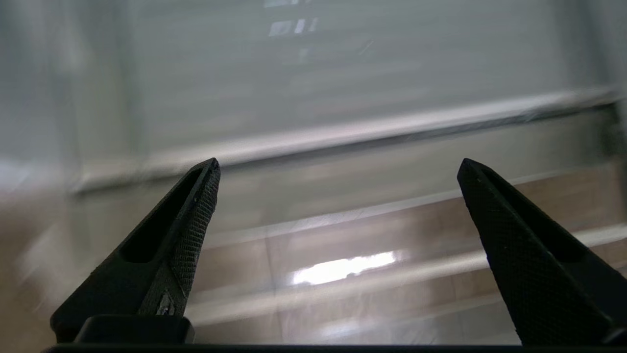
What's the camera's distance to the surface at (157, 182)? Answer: 305 millimetres
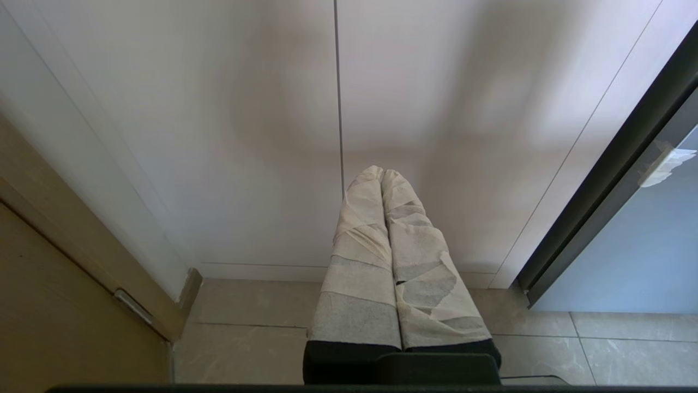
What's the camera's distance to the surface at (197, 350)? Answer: 1047 millimetres
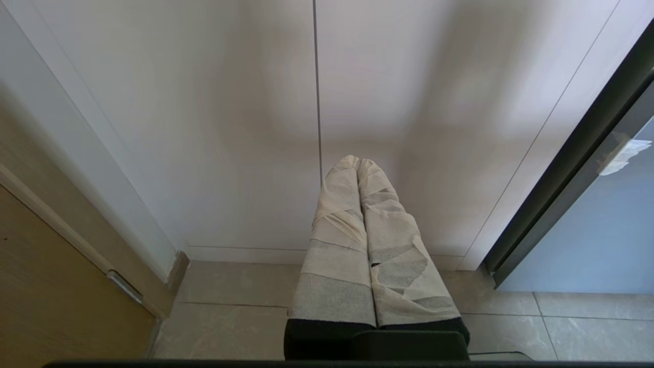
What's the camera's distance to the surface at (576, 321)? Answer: 1062 millimetres
